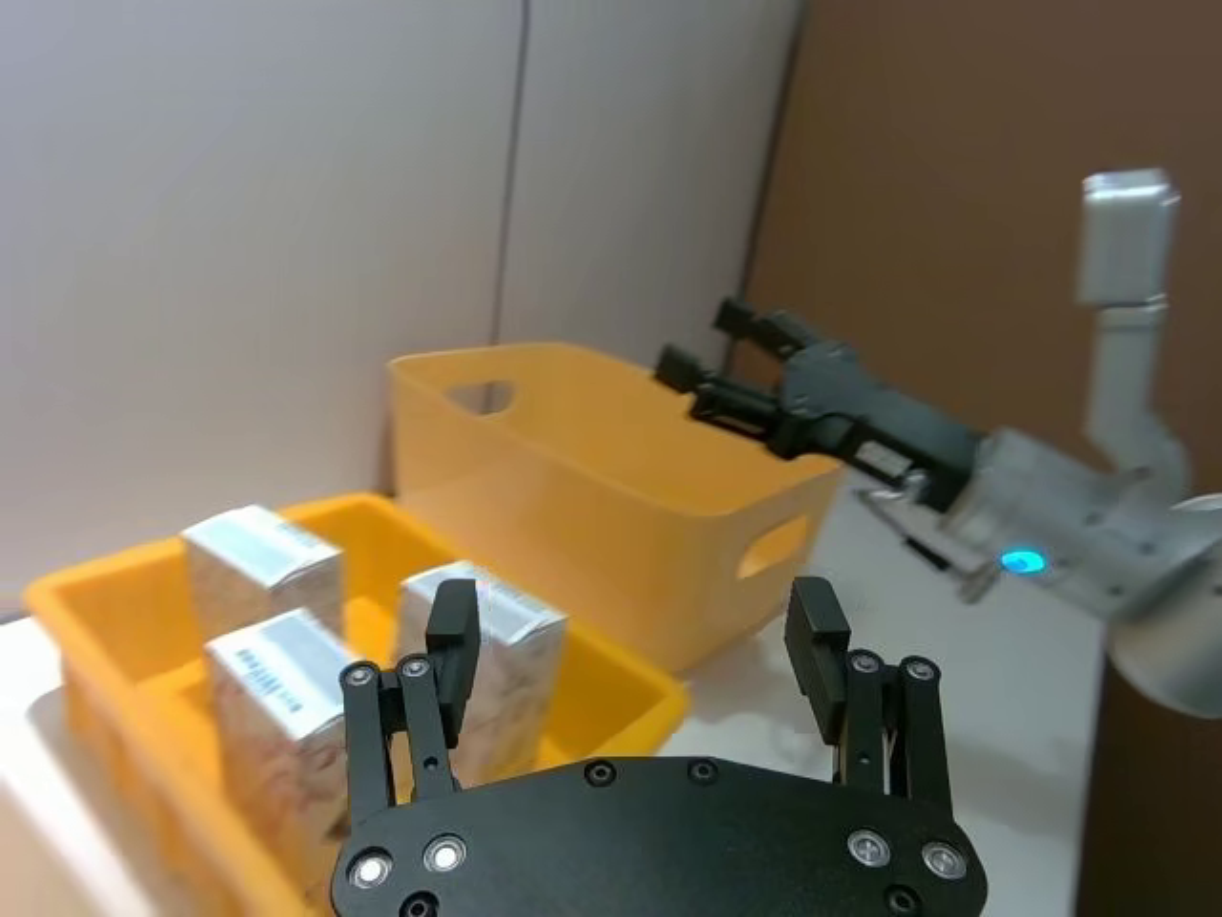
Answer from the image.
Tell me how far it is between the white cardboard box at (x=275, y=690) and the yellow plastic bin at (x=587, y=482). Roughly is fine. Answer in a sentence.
In the real scene, the white cardboard box at (x=275, y=690) and the yellow plastic bin at (x=587, y=482) are separated by 21 centimeters, point to point.
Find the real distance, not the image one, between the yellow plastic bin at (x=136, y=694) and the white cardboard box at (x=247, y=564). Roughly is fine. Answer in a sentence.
Taking depth into account, the yellow plastic bin at (x=136, y=694) and the white cardboard box at (x=247, y=564) are 6 centimeters apart.
